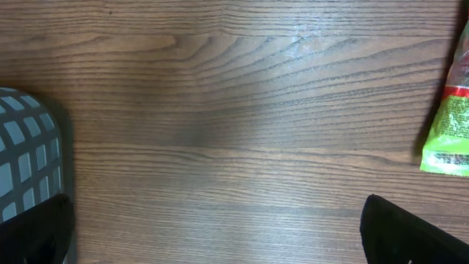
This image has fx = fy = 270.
- hand lateral shift for the pale green packet: right by 9 inches
- forward gap from the gripper tips along the gripper's pointing direction to the pale green packet: 6 inches
